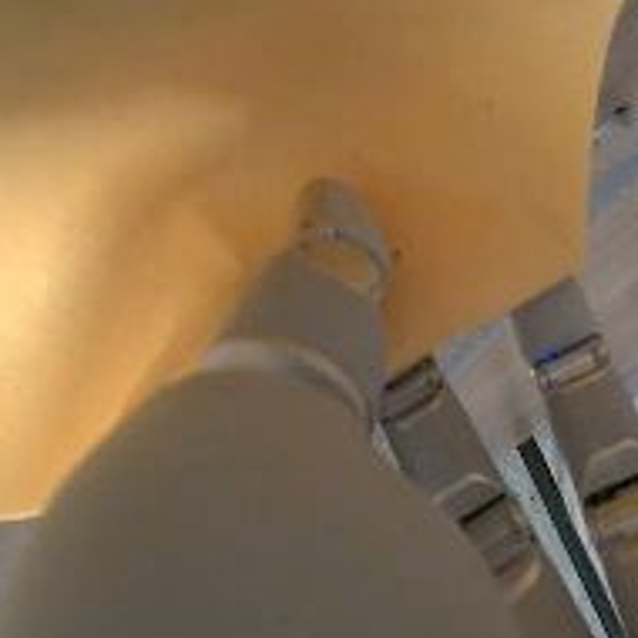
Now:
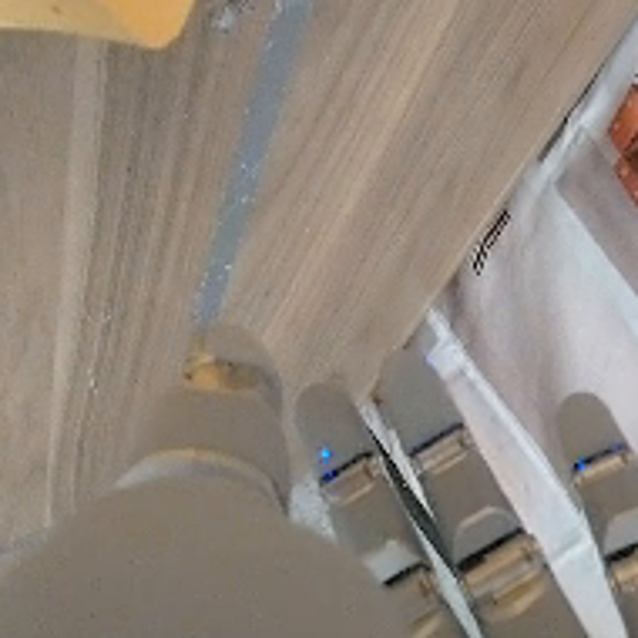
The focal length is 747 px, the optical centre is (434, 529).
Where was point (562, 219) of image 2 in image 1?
out of view
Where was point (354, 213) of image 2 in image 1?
[626, 289]
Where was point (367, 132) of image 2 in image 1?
out of view
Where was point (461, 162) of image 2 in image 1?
out of view
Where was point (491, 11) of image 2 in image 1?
out of view
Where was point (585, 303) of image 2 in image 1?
out of view
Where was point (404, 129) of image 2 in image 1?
out of view
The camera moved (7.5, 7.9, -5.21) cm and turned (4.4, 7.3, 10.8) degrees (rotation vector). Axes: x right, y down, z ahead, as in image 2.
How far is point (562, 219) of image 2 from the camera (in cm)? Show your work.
In image 1: out of view, so can't triangulate
Depth by eye ~ 54.7 cm
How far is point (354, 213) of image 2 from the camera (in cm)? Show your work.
In image 1: (626, 289)
Lens distortion: small, but non-square pixels can throw off triangulation
Depth by eye ~ 44.1 cm
